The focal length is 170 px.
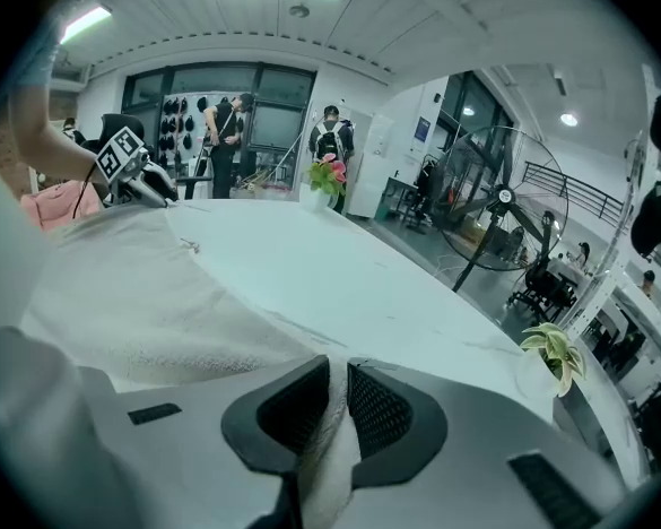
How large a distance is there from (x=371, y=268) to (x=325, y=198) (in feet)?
0.90

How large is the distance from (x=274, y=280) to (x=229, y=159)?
96.07 inches

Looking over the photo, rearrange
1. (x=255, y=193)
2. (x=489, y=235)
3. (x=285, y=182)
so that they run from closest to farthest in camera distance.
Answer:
(x=489, y=235), (x=255, y=193), (x=285, y=182)

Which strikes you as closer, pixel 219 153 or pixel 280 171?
pixel 219 153

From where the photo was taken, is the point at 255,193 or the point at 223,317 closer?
the point at 223,317

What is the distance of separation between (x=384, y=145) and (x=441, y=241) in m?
2.04

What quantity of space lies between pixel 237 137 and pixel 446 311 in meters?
2.63

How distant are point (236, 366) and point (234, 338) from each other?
0.02 metres

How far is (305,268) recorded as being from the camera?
215mm

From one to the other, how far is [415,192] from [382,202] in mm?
905

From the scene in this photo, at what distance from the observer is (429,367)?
4.71 inches

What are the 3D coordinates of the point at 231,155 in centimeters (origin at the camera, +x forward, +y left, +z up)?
(180.0, 124.6, 137.3)

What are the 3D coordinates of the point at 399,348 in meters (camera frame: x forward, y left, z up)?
(0.134, -0.061, -0.074)

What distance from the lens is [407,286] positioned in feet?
0.76

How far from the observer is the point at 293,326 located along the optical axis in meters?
0.13

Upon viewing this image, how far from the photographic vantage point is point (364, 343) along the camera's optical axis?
0.13 metres

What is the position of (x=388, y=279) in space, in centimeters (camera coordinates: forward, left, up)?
(23.7, -8.3, -2.2)

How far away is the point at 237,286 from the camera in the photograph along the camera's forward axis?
0.16m

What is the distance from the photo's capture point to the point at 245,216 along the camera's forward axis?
1.091ft

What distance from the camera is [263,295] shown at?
15.6 centimetres

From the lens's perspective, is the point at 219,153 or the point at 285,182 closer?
the point at 219,153

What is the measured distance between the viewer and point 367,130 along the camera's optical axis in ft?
7.17

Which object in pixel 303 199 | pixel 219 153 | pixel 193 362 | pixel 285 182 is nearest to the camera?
pixel 193 362
